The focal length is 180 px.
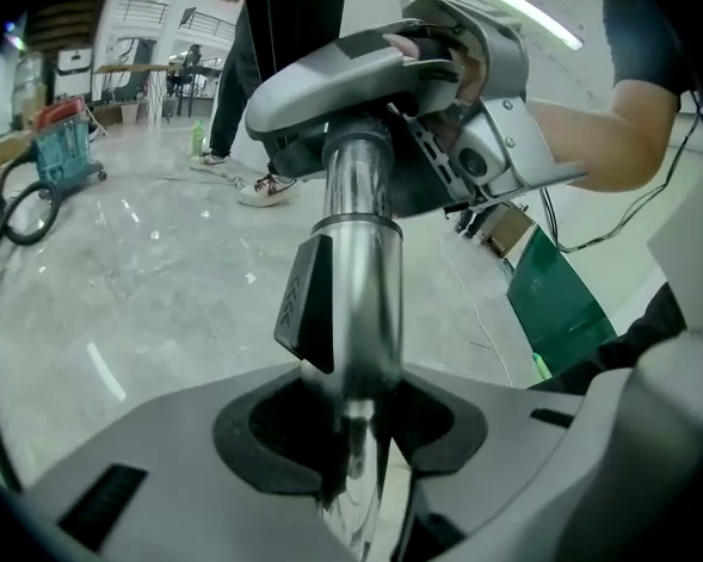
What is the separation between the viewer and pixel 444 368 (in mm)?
514

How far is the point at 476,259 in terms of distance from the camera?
1.57 meters

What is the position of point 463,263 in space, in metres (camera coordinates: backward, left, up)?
(-1.280, -0.878, 0.135)

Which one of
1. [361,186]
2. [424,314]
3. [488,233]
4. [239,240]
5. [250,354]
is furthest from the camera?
[488,233]

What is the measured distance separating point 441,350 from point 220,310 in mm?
658

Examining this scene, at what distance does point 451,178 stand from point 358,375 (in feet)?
0.40

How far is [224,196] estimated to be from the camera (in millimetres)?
638

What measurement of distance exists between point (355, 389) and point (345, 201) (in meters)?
0.09

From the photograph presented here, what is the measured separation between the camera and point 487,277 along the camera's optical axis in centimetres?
135.2

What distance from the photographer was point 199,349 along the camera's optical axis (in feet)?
0.94

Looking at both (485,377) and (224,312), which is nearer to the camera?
(224,312)

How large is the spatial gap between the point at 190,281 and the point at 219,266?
86 mm

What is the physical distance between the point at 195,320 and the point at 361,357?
1.381ft

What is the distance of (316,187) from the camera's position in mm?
1079

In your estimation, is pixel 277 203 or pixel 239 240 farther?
pixel 277 203

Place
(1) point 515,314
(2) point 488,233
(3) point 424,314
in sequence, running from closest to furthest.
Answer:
1. (3) point 424,314
2. (1) point 515,314
3. (2) point 488,233

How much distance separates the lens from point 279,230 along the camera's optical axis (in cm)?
63.4

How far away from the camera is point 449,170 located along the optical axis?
0.305 ft

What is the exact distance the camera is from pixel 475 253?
5.630ft

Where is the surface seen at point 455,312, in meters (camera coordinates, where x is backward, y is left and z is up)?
(-0.756, -0.473, -0.144)

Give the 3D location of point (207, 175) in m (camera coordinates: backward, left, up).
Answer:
(-0.687, 0.736, 0.530)

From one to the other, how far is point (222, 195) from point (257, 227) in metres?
0.28
